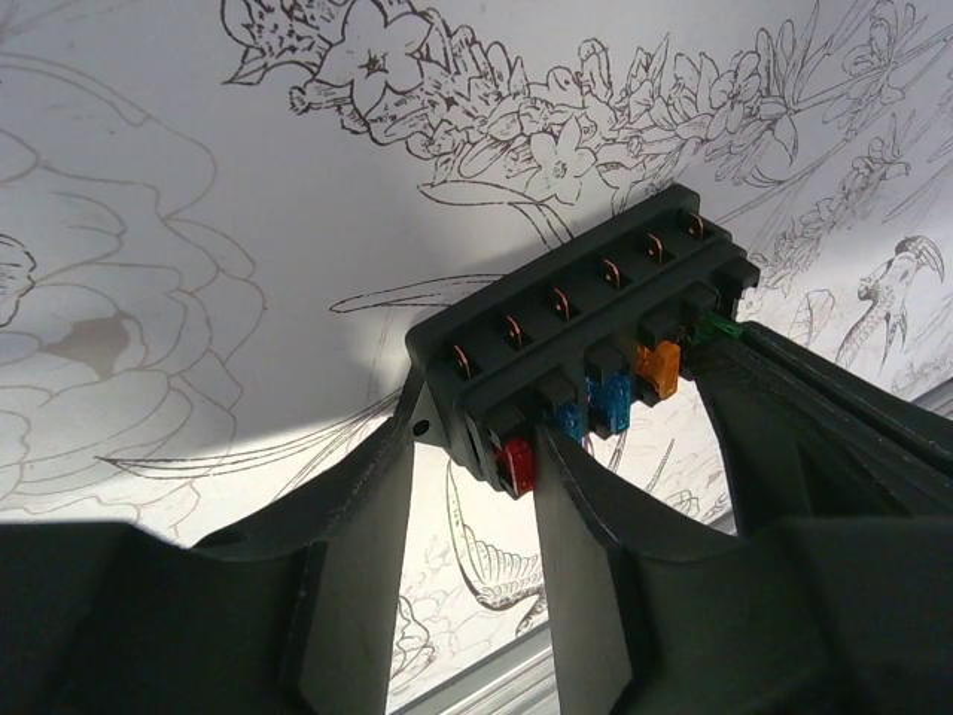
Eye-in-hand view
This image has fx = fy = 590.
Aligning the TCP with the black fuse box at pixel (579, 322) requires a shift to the right.
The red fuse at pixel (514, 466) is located 2cm from the end effector's fingertips.
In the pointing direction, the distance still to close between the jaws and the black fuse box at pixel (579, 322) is 2cm.
